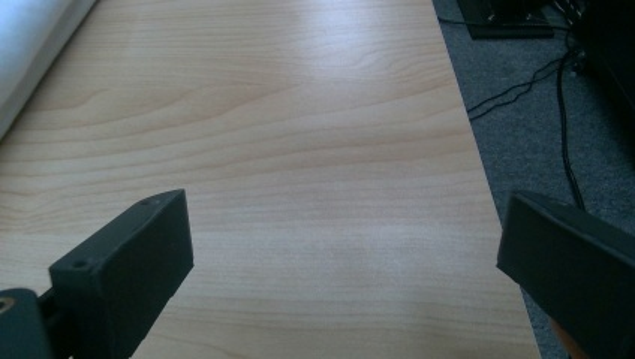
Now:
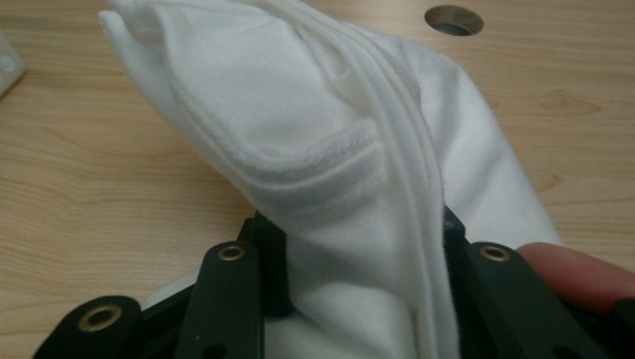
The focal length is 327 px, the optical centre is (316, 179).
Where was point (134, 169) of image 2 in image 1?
out of view
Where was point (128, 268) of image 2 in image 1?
out of view
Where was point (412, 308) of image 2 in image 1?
out of view
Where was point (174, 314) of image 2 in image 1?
on the gripper
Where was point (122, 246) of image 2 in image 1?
out of view
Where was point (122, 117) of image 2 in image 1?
out of view
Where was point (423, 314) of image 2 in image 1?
out of view
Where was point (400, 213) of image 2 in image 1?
out of view
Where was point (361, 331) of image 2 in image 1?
out of view
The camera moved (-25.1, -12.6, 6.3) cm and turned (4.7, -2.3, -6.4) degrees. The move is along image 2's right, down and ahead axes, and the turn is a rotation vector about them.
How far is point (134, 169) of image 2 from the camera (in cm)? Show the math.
Same point in image 1: out of view, so can't triangulate
Estimated depth ~ 18.4 cm
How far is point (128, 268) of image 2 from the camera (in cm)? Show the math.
Same point in image 1: out of view, so can't triangulate
Estimated depth ~ 15.1 cm
